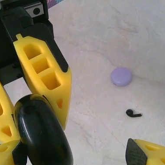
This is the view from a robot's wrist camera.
up or down in the cam view to aim at the case at [43, 141] -> Up.
Which direction, left or right, aligns the end effector with the case at [43, 141]? -> Left.
you're the gripper. is the small round lilac disc at [121, 76] less than 80 cm from your fingertips? Answer yes or no. -> Yes.
